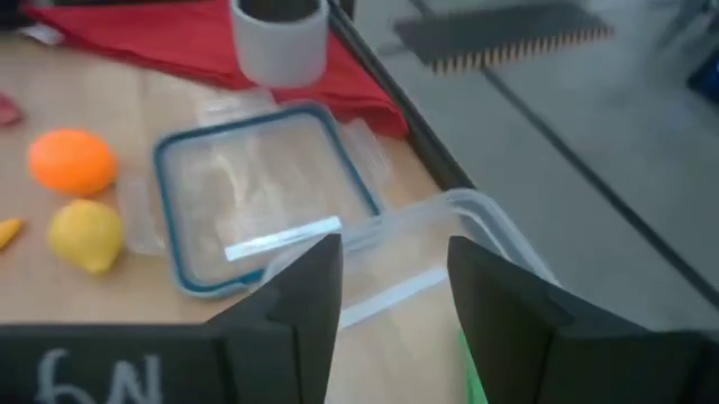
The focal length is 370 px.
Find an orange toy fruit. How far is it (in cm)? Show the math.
Pixel: (71, 157)
Opposite edges: (71, 129), (71, 194)
Size in pixels = 194 - 129 = 65 px
Actual size ≈ 5.1 cm
Depth = focal length * actual size / size in pixels = 370 * 5.1 / 65 = 29.0 cm
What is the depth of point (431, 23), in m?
2.09
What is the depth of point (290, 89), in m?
0.40
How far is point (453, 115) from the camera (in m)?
1.68
